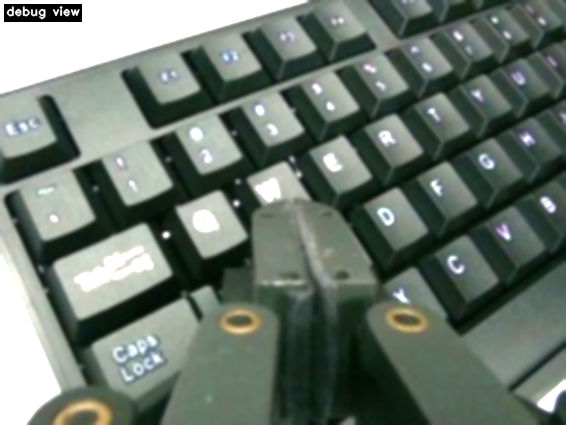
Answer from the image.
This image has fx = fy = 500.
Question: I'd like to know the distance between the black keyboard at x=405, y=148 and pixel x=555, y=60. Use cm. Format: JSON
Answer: {"estimate_cm": 7.4}

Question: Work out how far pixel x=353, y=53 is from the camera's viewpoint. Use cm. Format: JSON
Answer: {"estimate_cm": 15.0}

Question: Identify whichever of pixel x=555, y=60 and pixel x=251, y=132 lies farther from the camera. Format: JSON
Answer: {"estimate": "pixel x=555, y=60"}

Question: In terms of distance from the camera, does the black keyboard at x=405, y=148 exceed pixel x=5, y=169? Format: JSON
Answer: {"estimate": true}

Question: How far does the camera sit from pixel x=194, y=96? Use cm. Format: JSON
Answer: {"estimate_cm": 12.6}

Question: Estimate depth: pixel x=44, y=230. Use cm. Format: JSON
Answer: {"estimate_cm": 10.2}

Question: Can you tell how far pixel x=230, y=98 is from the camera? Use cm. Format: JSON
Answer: {"estimate_cm": 13.3}

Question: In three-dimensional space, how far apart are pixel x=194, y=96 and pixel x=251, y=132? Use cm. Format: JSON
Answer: {"estimate_cm": 1.8}

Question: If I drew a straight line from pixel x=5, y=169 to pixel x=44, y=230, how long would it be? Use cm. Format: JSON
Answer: {"estimate_cm": 1.9}

